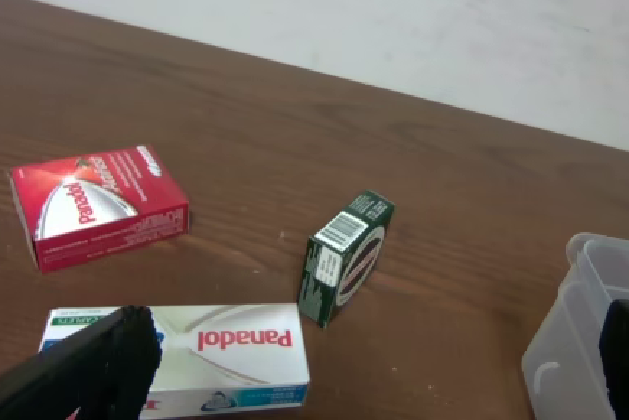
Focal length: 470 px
The fingertips would draw level with the white box @ (231, 345) after a forward move of 3.9 in.
The fingertips would draw level with the small green box @ (344, 247) after a forward move of 5.6 in.
The fingertips would draw level with the red box @ (100, 201) after a forward move of 7.0 in.
